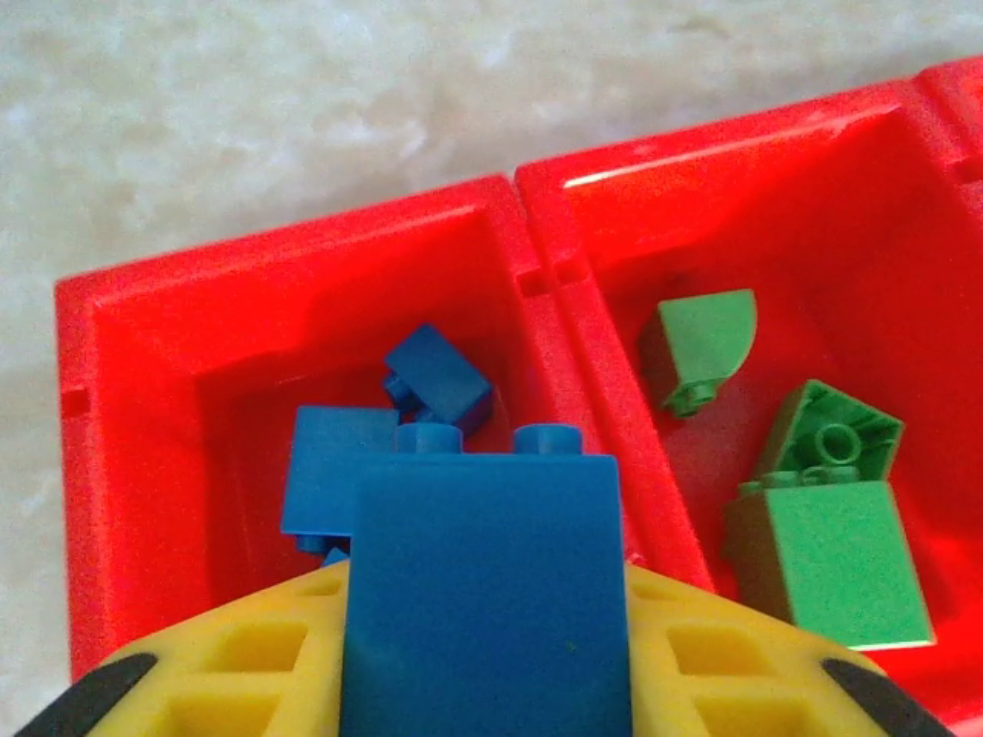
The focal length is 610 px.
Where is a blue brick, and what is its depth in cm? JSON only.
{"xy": [486, 628], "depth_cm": 6.4}
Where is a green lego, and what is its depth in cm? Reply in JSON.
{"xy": [698, 338], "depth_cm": 19.2}
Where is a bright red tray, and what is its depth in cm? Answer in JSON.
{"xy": [837, 206], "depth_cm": 19.5}
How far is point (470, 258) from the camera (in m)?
0.172
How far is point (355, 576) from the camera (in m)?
0.066
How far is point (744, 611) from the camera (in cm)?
7.4
